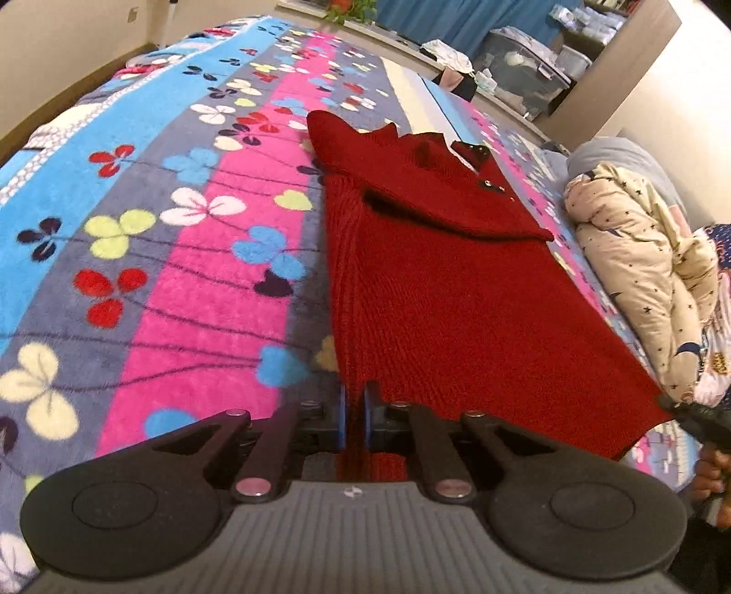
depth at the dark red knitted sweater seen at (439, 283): 34 cm
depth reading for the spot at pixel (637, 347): 71 cm
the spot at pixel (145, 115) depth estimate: 35 cm
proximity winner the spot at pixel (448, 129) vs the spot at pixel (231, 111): The spot at pixel (231, 111)
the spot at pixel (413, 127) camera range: 75 cm
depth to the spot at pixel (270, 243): 32 cm
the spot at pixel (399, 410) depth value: 11 cm
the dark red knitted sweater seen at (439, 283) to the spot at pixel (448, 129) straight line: 78 cm
